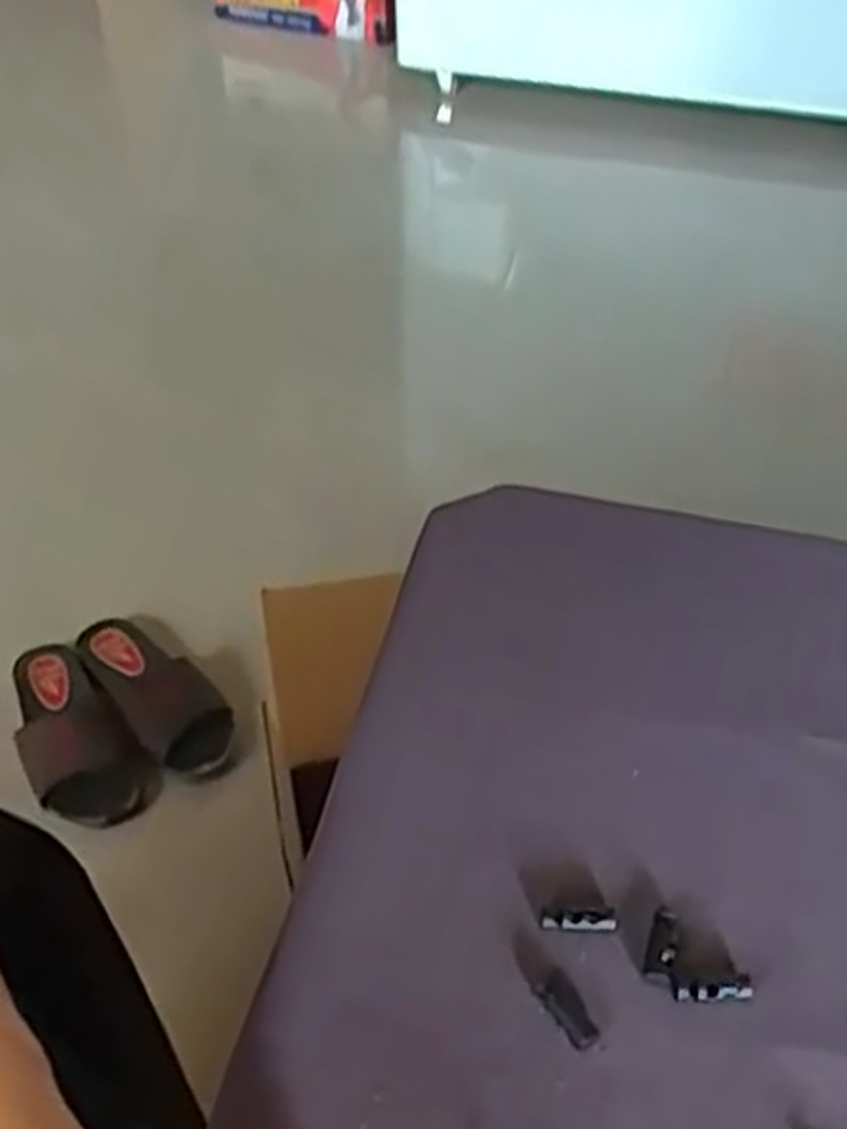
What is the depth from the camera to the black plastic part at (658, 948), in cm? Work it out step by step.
Edge pixels: (667, 909), (652, 979)
Real span parallel to the image plane: about 2.3 cm
Apparent span = sqrt((667 - 652)^2 + (979 - 909)^2) = 72 px
Focal length: about 1140 px
Depth = focal length * real span / apparent span = 1140 * 2.3 / 72 = 36.4 cm
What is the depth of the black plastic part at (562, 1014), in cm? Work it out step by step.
Edge pixels: (543, 975), (594, 1045)
Real span parallel to the image plane: about 2.7 cm
Apparent span = sqrt((594 - 543)^2 + (1045 - 975)^2) = 87 px
Depth = focal length * real span / apparent span = 1140 * 2.7 / 87 = 35.4 cm
